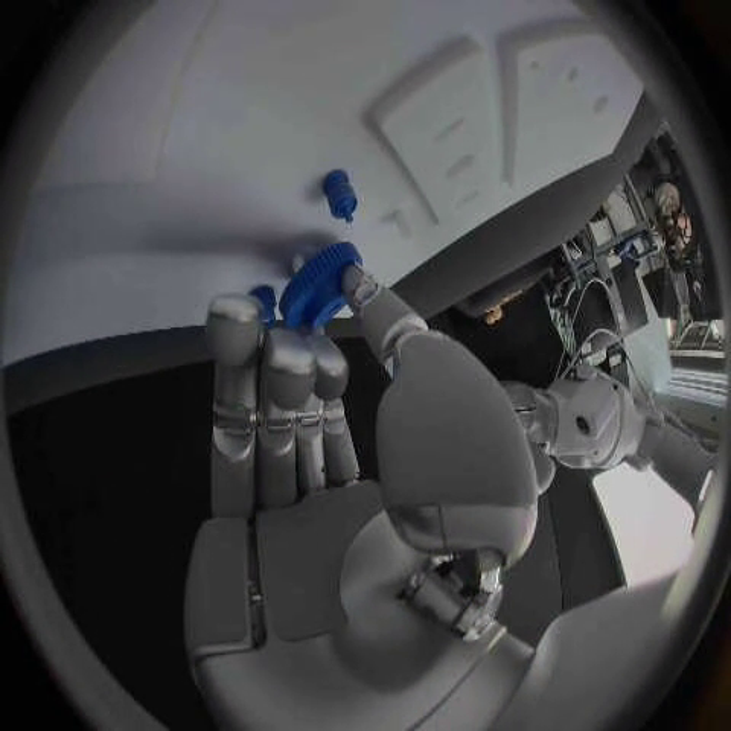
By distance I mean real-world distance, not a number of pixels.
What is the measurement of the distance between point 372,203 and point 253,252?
0.073 meters

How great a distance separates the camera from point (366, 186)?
9.5cm

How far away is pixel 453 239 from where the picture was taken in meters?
0.188

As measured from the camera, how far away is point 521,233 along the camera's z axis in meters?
0.232

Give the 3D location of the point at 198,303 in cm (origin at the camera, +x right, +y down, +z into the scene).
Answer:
(-11.1, -3.4, 11.4)

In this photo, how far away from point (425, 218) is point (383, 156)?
7.3 cm

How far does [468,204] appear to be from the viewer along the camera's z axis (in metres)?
0.131

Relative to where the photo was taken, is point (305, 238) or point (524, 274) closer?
point (305, 238)

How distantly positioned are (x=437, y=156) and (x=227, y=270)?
0.420ft

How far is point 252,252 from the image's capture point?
0.102 metres

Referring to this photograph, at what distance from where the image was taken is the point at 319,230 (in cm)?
11.3

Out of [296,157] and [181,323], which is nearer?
[296,157]

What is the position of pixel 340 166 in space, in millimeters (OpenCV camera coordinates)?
(-9, -73, 78)

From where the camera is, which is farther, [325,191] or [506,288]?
[506,288]

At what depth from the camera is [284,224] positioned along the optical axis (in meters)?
0.097

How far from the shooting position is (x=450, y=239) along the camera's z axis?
185mm

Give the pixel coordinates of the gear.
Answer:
(320, 284)
